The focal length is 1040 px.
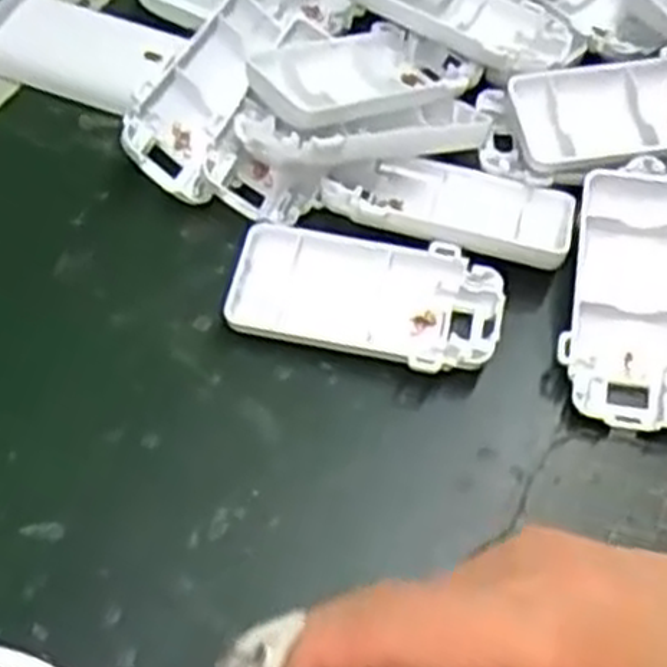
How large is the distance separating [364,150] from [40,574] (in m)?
0.18

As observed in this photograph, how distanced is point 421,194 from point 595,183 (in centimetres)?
6.8

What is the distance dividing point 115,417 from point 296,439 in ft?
0.20

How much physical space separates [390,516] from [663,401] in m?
0.10

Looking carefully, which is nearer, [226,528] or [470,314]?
[226,528]

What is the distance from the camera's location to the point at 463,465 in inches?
13.81

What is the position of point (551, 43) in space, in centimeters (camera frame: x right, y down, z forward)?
(9.2, -12.3, 43.6)

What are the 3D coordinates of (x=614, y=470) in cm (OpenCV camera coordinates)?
(9.5, 4.7, 35.3)

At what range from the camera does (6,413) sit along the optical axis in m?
0.35

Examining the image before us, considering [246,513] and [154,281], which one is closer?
[246,513]

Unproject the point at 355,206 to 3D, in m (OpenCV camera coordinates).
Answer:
(0.008, -0.046, 0.379)

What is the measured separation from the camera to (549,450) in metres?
0.35

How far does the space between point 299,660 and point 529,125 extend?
0.27 meters

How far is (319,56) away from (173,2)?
3.09 inches

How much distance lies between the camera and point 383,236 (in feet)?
1.25

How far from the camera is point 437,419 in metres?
0.36

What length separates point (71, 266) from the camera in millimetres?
387

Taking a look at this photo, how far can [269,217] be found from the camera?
1.287 feet

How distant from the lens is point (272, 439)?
1.163 ft

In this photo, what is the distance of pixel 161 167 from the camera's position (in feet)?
1.33

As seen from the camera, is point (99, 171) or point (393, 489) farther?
point (99, 171)
